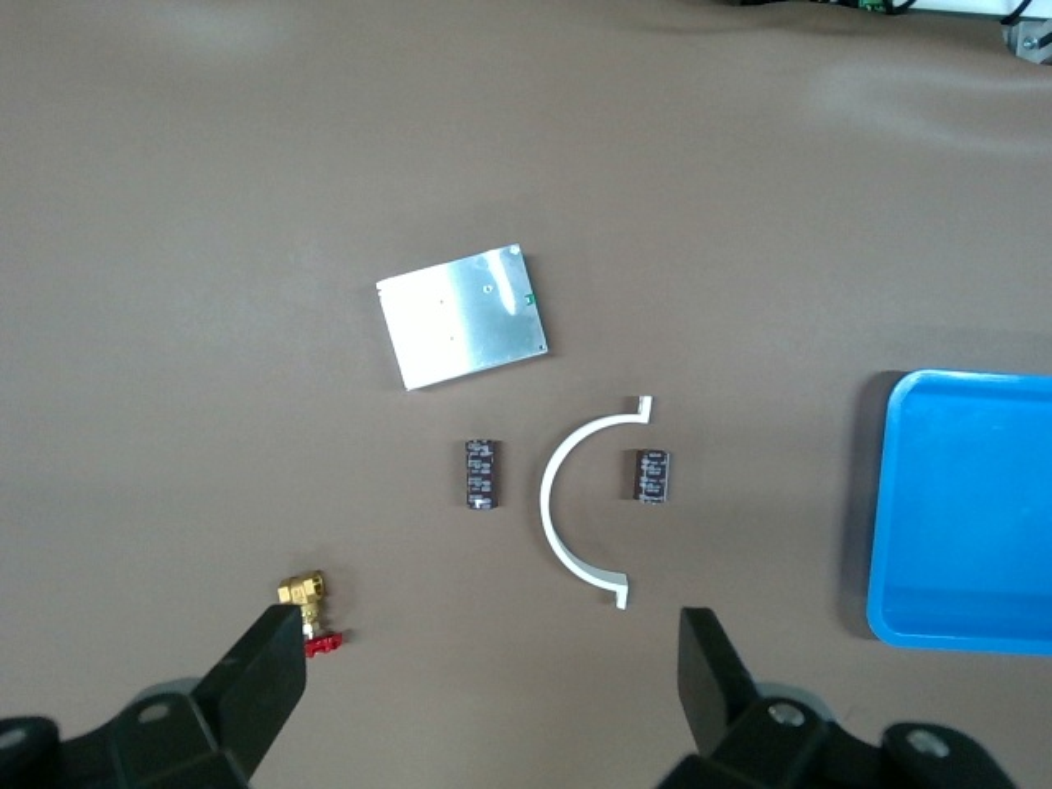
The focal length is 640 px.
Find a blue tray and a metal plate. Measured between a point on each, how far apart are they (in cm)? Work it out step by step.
Blue tray: at (921, 492), depth ≈ 61.6 cm
Metal plate: at (461, 318), depth ≈ 55.9 cm
Gap in the image plane ≈ 47.0 cm
Depth gap = 61.6 − 55.9 = 5.7 cm
Total distance = √(gap in the image plane² + depth gap²) = √(47.0² + 5.7²) = 47.3 cm
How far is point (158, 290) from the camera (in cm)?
58.7
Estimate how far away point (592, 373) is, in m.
0.604
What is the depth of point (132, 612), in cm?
60.3
